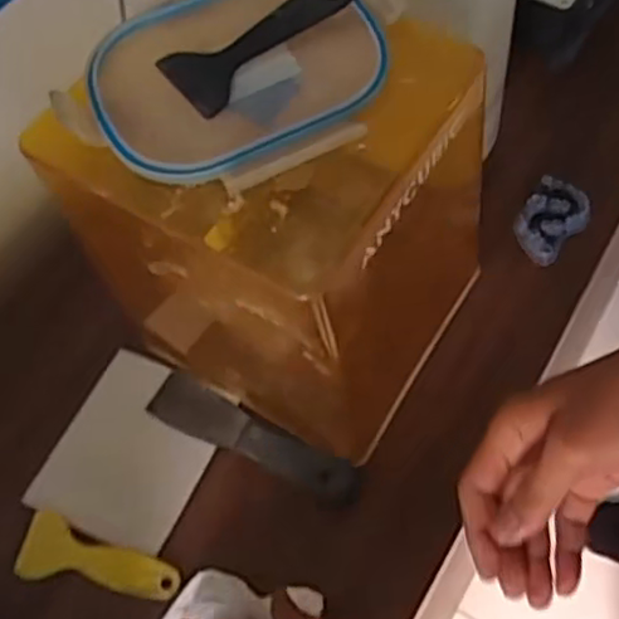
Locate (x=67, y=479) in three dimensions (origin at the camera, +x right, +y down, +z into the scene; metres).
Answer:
(-0.186, 0.130, 0.683)

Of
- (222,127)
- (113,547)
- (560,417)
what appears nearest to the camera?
(560,417)

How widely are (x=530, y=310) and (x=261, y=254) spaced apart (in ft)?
1.188

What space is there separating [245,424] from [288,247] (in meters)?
0.283

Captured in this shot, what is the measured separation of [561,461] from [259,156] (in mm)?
233

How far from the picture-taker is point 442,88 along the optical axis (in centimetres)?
48.1

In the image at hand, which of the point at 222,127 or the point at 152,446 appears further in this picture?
the point at 152,446

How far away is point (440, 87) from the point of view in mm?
482

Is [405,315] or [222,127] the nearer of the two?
[222,127]

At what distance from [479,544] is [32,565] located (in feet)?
1.211

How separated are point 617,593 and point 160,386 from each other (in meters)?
0.982

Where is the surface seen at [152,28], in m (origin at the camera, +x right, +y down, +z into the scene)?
(-0.100, -0.180, 0.512)

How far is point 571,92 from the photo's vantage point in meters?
0.804

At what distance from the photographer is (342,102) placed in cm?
46.7

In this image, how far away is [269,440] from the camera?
26.77 inches

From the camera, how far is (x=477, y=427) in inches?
26.78

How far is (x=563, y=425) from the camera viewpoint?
42.0 centimetres

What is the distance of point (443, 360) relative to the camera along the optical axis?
0.700 meters

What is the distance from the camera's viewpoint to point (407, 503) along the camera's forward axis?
680 mm

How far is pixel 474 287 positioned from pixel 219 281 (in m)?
0.318

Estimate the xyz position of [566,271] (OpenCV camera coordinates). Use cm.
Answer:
(24.0, -3.5, 72.6)

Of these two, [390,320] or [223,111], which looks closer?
[223,111]

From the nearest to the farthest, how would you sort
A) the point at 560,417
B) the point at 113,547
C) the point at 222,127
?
the point at 560,417
the point at 222,127
the point at 113,547
